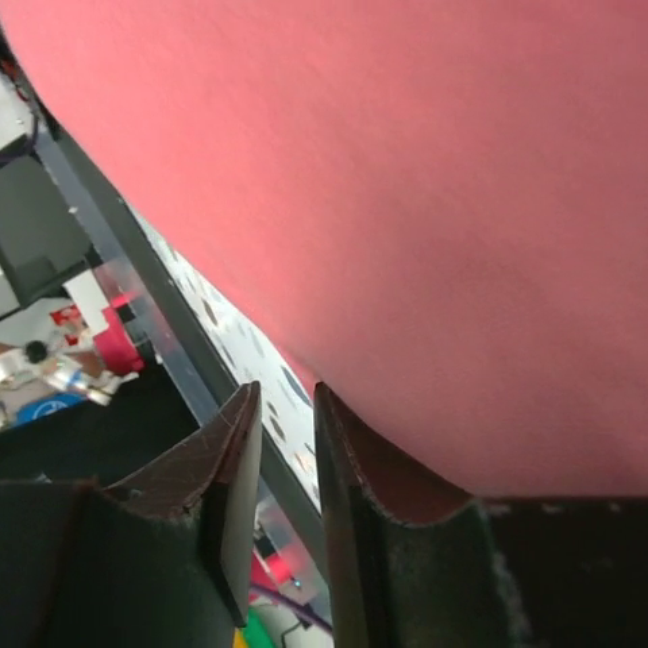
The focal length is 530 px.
Operator: Is the cloth near (x=456, y=203) positioned to the left or right of the gripper in this frame?
Robot: It's right for the cloth near (x=456, y=203).
Operator: Find the depth of the cloth near (x=456, y=203). Answer in inches.
Robot: Depth: 2.7 inches.
